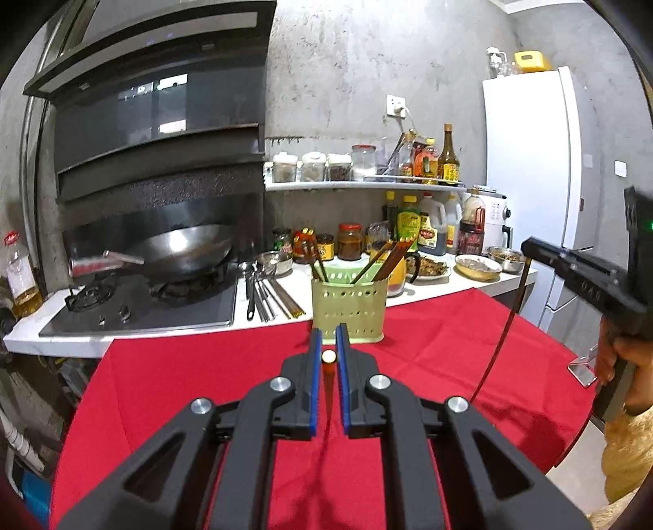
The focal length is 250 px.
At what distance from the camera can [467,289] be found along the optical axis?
67.3cm

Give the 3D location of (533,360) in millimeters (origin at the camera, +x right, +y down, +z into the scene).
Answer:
(426, 176, 361)

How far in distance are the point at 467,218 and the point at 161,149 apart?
117.5 centimetres

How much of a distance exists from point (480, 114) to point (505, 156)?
267 mm

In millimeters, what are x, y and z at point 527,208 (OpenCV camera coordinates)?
(915, -299, 841)

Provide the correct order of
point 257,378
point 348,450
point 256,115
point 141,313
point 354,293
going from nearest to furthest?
point 348,450 < point 257,378 < point 354,293 < point 141,313 < point 256,115

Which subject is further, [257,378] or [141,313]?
[141,313]

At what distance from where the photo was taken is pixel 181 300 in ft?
1.994

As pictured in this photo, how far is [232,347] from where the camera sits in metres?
0.454

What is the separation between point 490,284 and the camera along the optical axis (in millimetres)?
716

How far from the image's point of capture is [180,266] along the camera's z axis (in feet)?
1.730

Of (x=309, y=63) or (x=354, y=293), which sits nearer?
(x=354, y=293)

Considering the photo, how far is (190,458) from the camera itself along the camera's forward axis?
0.043 meters

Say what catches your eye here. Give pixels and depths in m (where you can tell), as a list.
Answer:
- green holder (347, 304): 0.443 m
- red tablecloth (196, 383): 0.355 m
- counter (61, 347)
- chopstick (328, 357)

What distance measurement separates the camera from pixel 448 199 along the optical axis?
968mm

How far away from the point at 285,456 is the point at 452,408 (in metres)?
0.280

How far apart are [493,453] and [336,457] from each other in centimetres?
27.4

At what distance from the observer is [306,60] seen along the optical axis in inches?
26.69
